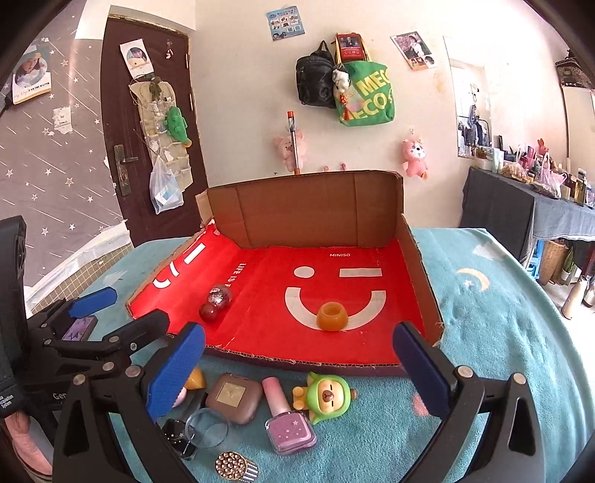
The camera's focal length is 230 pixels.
How far away from the viewer does point (372, 139) sit? (in mm)

approximately 1202 millimeters

Which is closest to the camera between point (306, 292) and point (152, 216)?

point (306, 292)

Please compute the straight-line distance between point (133, 236) and point (152, 216). (in mm)

approximately 181 millimeters

If I'm looking through this camera, how far away is point (133, 236)? (in mm)

approximately 908 millimeters

